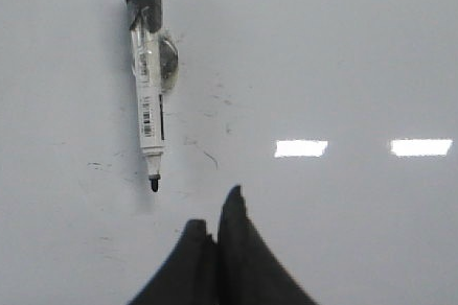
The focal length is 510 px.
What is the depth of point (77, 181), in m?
0.33
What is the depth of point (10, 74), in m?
0.33
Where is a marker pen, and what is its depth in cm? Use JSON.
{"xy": [147, 89], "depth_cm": 30.3}
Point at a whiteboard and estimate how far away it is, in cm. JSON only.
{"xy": [409, 37], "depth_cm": 32.4}
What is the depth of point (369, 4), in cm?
32.7
